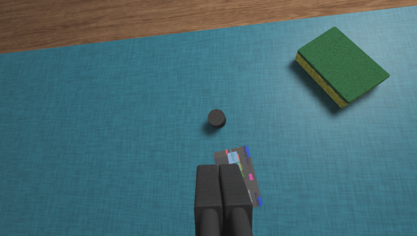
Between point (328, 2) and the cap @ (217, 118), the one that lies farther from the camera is point (328, 2).
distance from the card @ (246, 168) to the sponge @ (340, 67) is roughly 0.20 meters
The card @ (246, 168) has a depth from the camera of 0.30 meters.
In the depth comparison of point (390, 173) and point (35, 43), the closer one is point (390, 173).
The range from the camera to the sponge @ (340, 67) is 0.30 meters.
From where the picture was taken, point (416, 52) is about 0.31 meters away.
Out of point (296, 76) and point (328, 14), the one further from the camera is point (328, 14).
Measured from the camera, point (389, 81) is 0.30 meters away.
